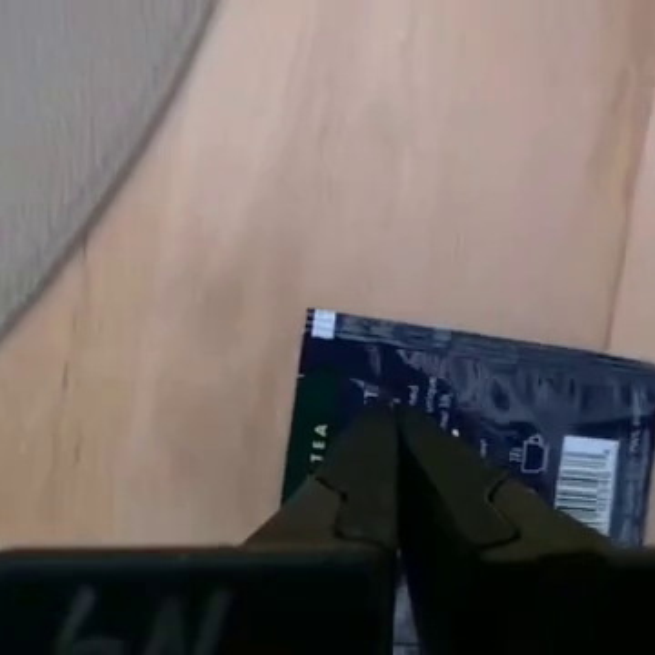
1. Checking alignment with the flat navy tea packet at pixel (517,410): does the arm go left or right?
right
